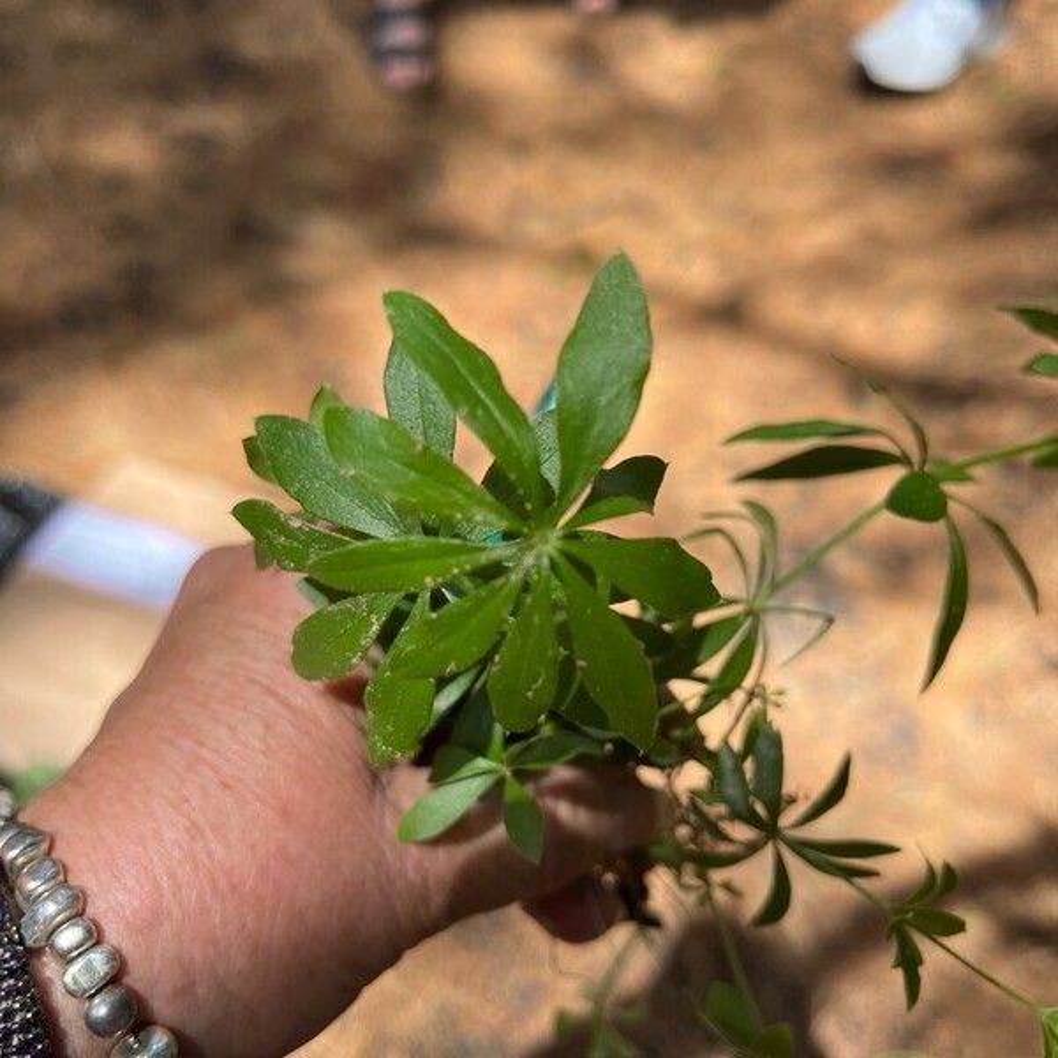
Determine the distance from the small plant branch at (822, 551) to the green leaf at (602, 374). I need it in millimeters. Return JSON.

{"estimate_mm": 91}

Determine the distance from the bracelet bead at (50, 914) to the green stem at (951, 951). I need it in millimeters. Return JSON.

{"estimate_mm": 158}

Determine the distance from pixel (320, 739) to pixel (610, 394). I need it in millimeters. Return JSON.

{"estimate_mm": 120}

Determine the distance from pixel (334, 762) to pixel (413, 328). I need it in millimeters. Return JSON.

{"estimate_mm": 116}

What's the range from the camera to the bracelet bead at (50, 914) (millimeters)? Return JSON.

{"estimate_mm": 355}

